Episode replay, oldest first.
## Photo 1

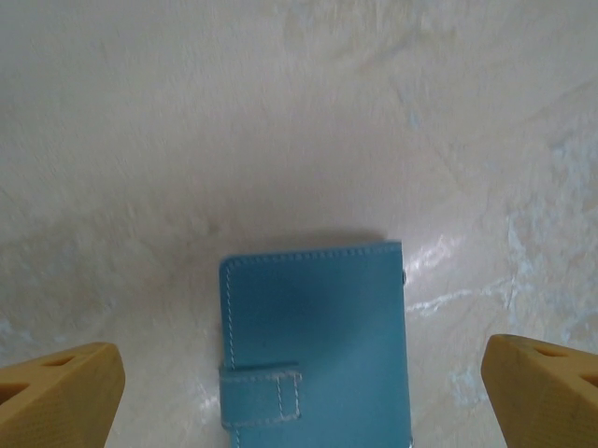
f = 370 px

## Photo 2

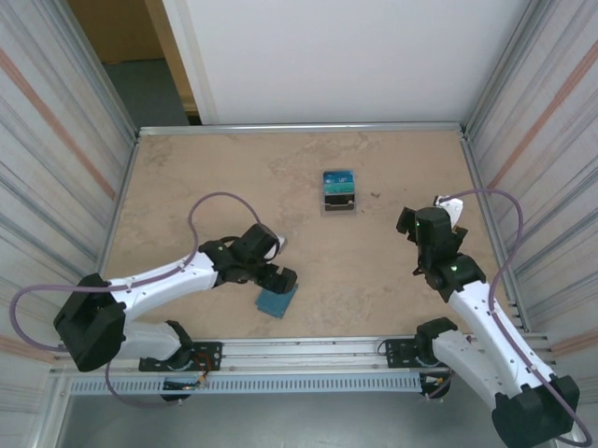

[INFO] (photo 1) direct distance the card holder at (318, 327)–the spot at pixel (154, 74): 117 millimetres
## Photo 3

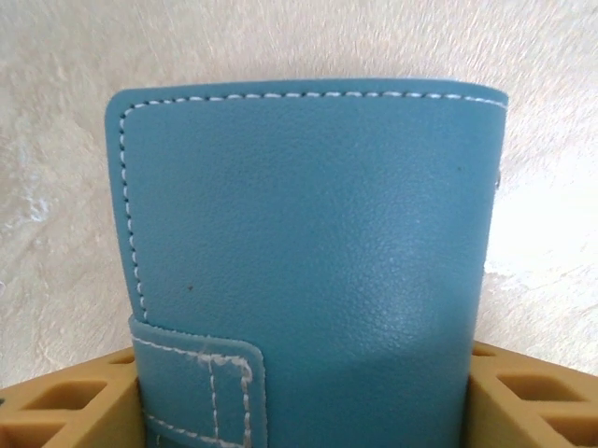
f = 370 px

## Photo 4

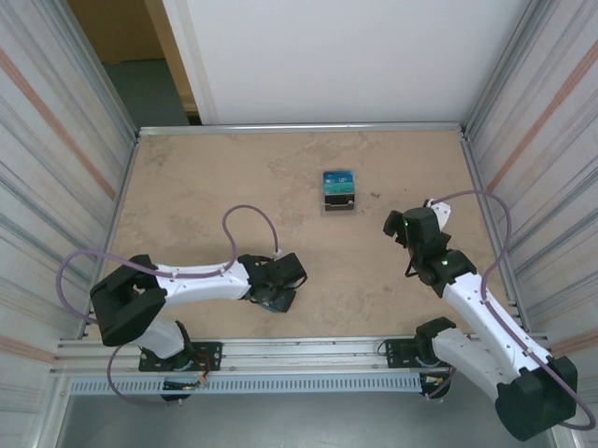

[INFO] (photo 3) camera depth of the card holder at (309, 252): 56 millimetres
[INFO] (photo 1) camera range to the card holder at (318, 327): 137 millimetres
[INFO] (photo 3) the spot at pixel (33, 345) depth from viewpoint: 110 millimetres
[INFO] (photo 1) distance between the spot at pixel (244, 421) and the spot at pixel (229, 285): 50 millimetres
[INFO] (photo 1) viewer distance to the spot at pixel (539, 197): 180 millimetres
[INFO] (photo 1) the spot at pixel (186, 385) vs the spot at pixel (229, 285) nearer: the spot at pixel (229, 285)
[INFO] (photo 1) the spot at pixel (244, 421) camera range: 132 millimetres
